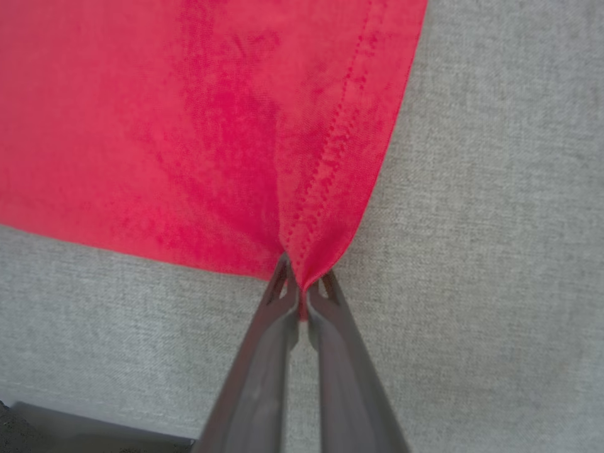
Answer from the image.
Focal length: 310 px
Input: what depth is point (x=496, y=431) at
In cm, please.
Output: I'd say 10.3 centimeters.
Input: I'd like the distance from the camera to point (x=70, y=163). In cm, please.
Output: It's 10.4 centimeters away.
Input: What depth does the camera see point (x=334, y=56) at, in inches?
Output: 3.7 inches.
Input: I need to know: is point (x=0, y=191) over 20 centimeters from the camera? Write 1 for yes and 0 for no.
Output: 0
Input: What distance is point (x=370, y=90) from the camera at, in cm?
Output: About 9.3 centimeters from the camera.
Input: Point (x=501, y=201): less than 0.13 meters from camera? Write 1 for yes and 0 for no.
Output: 1
